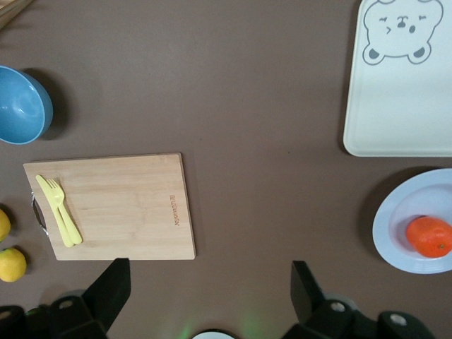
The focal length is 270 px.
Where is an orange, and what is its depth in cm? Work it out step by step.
Position in the image: (429, 236)
Edge pixels: (428, 216), (428, 257)
Apparent span = 257 - 216 = 41 px
True span ≈ 7.5 cm
Distance = focal length × true span / apparent span = 270 × 7.5 / 41 = 49.4 cm
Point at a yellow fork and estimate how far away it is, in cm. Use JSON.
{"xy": [68, 222], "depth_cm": 58.6}
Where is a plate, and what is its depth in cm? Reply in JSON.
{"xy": [395, 218], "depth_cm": 52.7}
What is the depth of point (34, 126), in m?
0.519
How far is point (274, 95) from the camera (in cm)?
48.2
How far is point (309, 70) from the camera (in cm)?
46.3
